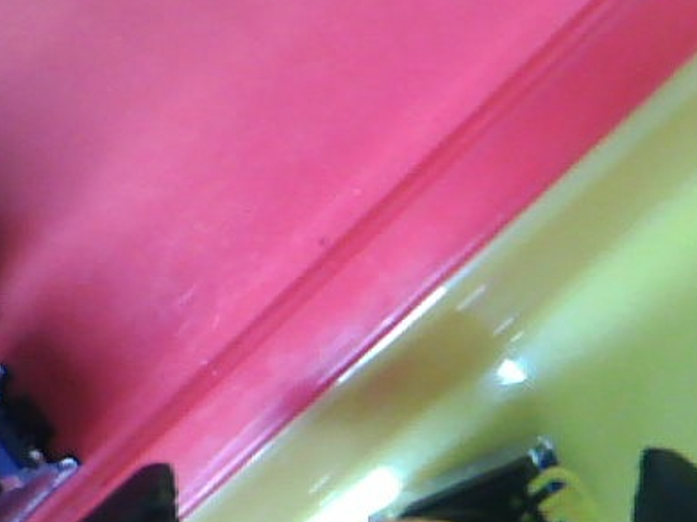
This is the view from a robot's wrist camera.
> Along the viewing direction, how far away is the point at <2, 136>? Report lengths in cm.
20 cm
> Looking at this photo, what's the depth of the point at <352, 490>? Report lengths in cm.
18 cm
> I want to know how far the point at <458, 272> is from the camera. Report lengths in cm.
16 cm
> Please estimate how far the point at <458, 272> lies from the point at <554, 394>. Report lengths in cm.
3 cm
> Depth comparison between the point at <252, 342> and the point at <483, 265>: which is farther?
the point at <252, 342>
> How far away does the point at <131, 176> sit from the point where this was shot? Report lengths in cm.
19 cm
